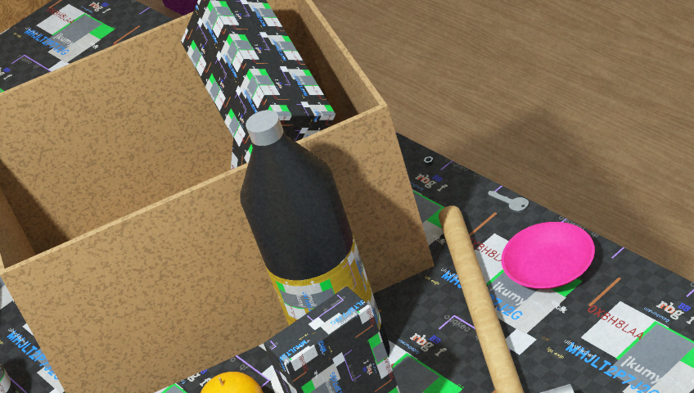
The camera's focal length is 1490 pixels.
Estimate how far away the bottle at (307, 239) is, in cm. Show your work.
Real size ≈ 8.5 cm
Edges: (262, 255), (348, 226)
Apparent size = √((348 − 262)² + (255 − 226)²) = 91 px
Depth = focal length × real size ÷ apparent size = 1490 × 8.5 ÷ 91 = 139.2 cm
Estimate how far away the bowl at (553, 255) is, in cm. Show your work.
Real size ≈ 9.4 cm
Edges: (502, 255), (593, 255)
Apparent size = 593 − 502 = 91 px
Depth = focal length × real size ÷ apparent size = 1490 × 9.4 ÷ 91 = 153.9 cm
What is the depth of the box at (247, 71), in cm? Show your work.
Real size ≈ 10.0 cm
Edges: (209, 93), (294, 46)
Apparent size = √((294 − 209)² + (93 − 46)²) = 97 px
Depth = focal length × real size ÷ apparent size = 1490 × 10.0 ÷ 97 = 153.6 cm
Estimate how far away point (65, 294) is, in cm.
142.5
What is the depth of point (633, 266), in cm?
150.1
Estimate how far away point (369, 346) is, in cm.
131.7
